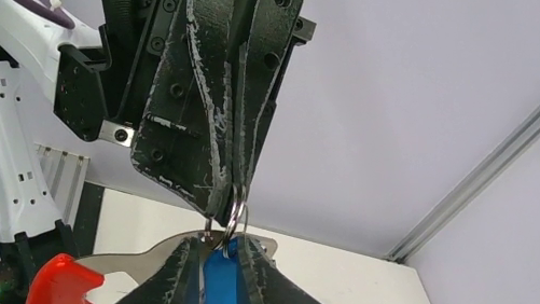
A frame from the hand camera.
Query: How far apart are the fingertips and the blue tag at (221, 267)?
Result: ~7 mm
